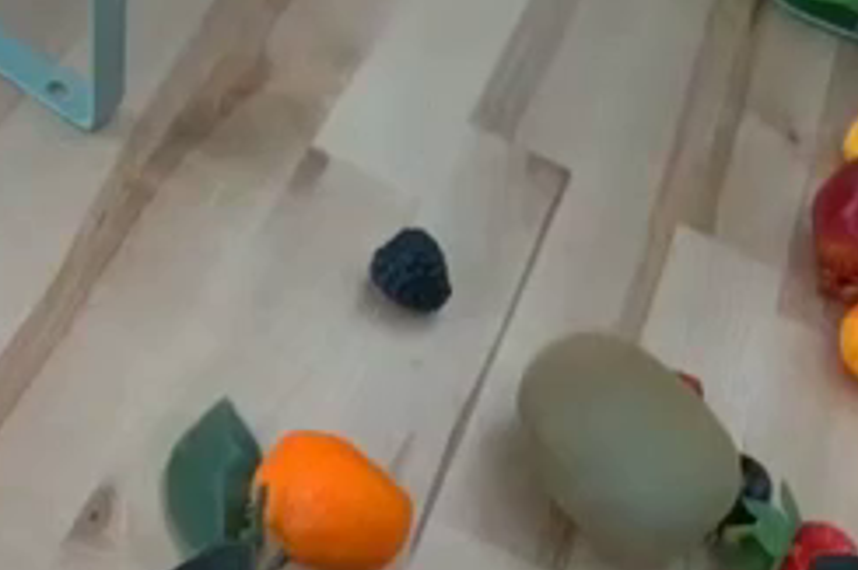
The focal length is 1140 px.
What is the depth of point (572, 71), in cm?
44.7
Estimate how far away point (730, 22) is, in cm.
48.9
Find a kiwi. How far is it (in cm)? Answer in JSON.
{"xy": [628, 442], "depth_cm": 31.9}
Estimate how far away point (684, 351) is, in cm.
39.0
